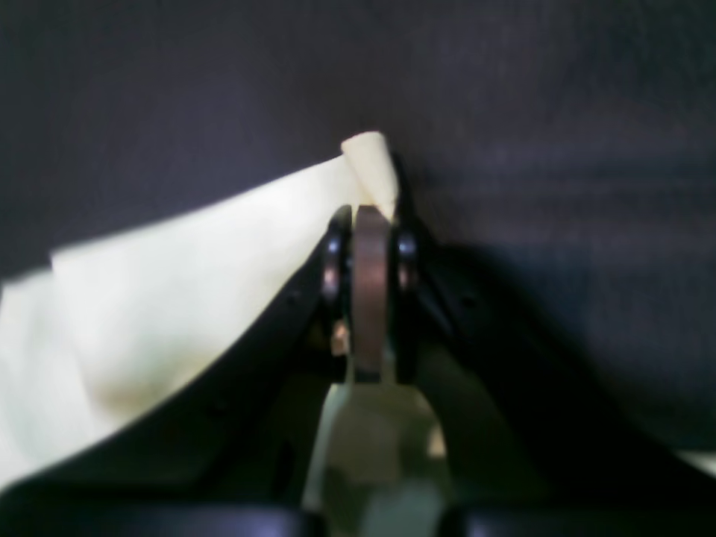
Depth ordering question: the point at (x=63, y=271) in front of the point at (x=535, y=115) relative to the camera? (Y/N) N.
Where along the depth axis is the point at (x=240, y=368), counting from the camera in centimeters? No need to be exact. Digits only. 7
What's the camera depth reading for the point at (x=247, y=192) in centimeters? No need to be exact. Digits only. 13
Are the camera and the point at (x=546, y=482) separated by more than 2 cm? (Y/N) Y.
